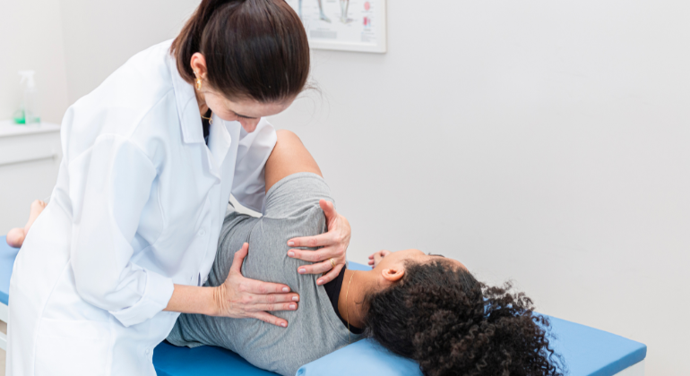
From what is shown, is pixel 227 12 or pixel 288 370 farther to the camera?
pixel 288 370

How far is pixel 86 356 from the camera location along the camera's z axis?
1.06 metres

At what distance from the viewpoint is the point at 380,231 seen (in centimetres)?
247

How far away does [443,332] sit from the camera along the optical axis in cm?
102

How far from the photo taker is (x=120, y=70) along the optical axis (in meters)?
1.05

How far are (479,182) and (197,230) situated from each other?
46.9 inches

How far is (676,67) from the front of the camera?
5.18 ft

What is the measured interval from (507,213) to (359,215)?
725 mm

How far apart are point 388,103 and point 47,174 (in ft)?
6.47

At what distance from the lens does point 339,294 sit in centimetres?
121

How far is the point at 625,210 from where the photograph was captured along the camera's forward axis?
174 cm

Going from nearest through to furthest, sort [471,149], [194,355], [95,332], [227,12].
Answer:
1. [227,12]
2. [95,332]
3. [194,355]
4. [471,149]

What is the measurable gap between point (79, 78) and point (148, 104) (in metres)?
2.73

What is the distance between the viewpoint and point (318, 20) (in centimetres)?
246

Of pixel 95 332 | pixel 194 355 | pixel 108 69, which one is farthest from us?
pixel 108 69

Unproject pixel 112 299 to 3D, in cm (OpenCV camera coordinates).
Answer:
(-41, 20, 103)

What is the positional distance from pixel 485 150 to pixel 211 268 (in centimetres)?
112

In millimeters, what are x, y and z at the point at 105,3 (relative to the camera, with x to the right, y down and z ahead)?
(-1337, -1032, 3219)

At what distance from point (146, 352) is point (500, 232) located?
1299 mm

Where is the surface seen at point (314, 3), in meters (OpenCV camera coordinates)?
(-0.13, -0.79, 2.45)

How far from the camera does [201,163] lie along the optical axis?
1.12 m

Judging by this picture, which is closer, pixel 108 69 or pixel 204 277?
pixel 204 277

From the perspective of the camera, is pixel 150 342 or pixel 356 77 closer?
pixel 150 342
